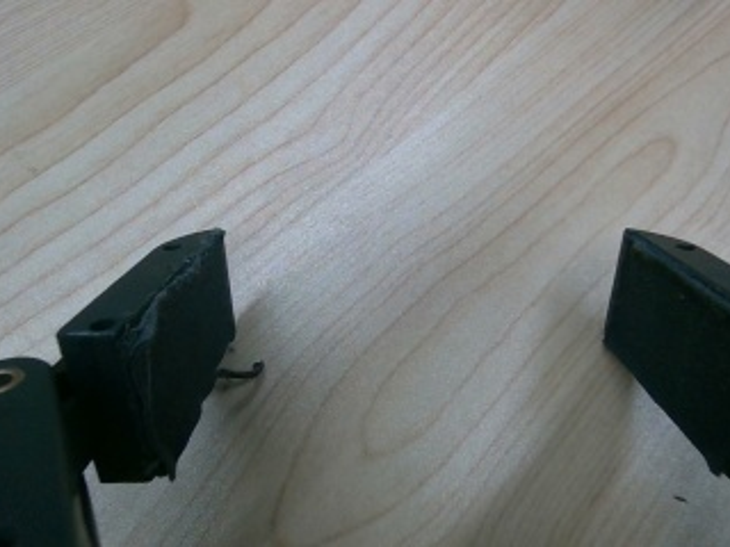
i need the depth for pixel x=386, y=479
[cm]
8.9 centimeters, roughly.
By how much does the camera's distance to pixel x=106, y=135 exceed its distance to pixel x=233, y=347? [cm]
2.4 centimeters, approximately.
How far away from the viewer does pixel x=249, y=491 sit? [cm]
It's about 9.0 centimeters away.
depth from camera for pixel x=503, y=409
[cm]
Maybe 9.4 centimeters.
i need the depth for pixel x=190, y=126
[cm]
About 12.5 centimeters from the camera.
